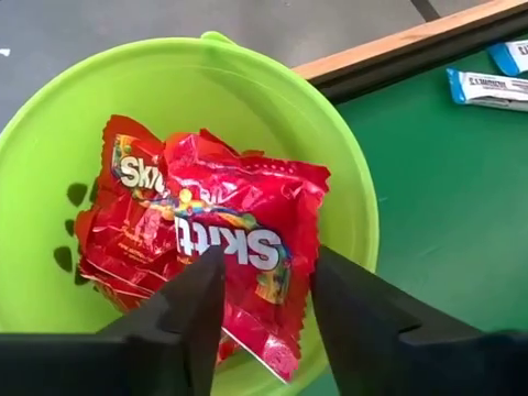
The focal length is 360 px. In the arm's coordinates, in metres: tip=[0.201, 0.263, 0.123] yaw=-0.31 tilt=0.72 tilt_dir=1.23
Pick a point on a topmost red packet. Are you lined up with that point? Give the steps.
Topmost red packet: at (248, 209)
Where the gripper would land, going straight down: (272, 263)
Error right in the image: about -0.008 m
Error up in the image: about 0.015 m
Image right, in the arm's axes = (cos(yaw), sin(yaw)) = (cos(-0.31), sin(-0.31)) = (0.952, -0.305)
Image up, in the arm's axes = (-sin(yaw), cos(yaw)) = (0.305, 0.952)
Move = error right * image right + error up * image up = -0.008 * (0.952, -0.305) + 0.015 * (0.305, 0.952) = (-0.003, 0.017) m
Goal = tip + move = (0.201, 0.263) + (-0.003, 0.017) = (0.198, 0.280) m
Distance to move = sqrt((-0.003)^2 + 0.017^2) = 0.017 m
Lined up (within 0.02 m)? 0.017 < 0.02, so yes
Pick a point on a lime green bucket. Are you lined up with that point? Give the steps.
Lime green bucket: at (15, 165)
Where the gripper would land, going straight down: (272, 263)
Error right in the image: about -0.098 m
Error up in the image: about 0.041 m
Image right, in the arm's axes = (cos(yaw), sin(yaw)) = (cos(-0.31), sin(-0.31)) = (0.952, -0.305)
Image up, in the arm's axes = (-sin(yaw), cos(yaw)) = (0.305, 0.952)
Move = error right * image right + error up * image up = -0.098 * (0.952, -0.305) + 0.041 * (0.305, 0.952) = (-0.081, 0.069) m
Goal = tip + move = (0.201, 0.263) + (-0.081, 0.069) = (0.120, 0.332) m
Distance to move = sqrt((-0.081)^2 + 0.069^2) = 0.106 m
Lined up (within 0.02 m)? 0.106 >= 0.02, so no
